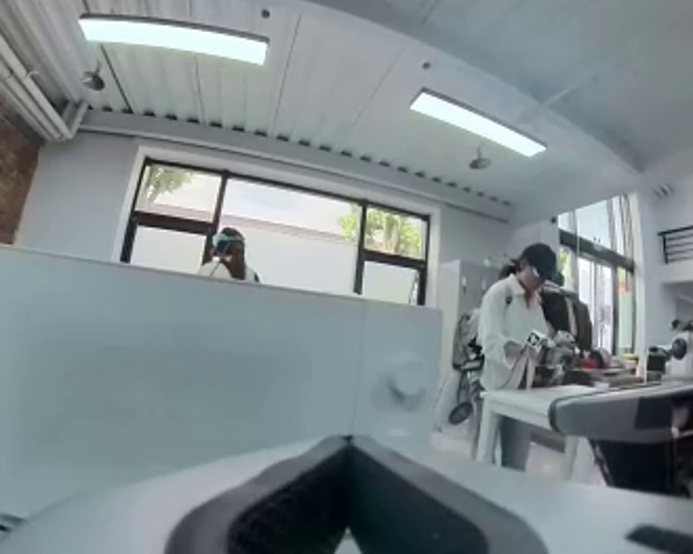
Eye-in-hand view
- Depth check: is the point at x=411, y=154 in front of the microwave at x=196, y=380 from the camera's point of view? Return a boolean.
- false
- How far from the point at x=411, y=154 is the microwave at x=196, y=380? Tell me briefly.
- Best guess: 3.47 meters.
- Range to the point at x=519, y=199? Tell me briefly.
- The point at x=519, y=199 sits about 3.99 meters away.
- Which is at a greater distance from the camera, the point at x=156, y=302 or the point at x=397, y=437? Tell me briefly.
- The point at x=397, y=437 is deeper.
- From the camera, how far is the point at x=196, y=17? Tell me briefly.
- I'd estimate 1.66 meters.
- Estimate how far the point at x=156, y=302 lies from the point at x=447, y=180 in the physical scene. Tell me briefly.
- ~3.98 meters
